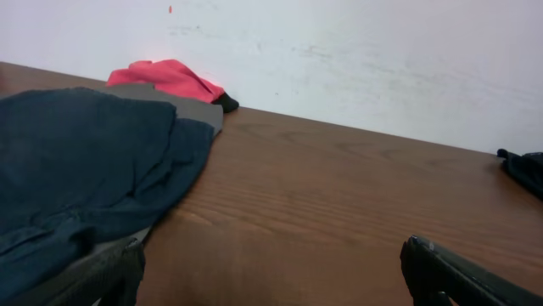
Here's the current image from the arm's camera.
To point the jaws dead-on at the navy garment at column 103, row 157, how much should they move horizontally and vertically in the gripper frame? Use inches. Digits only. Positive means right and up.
(-7.6, -2.7)
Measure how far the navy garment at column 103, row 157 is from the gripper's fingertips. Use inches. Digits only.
11.4
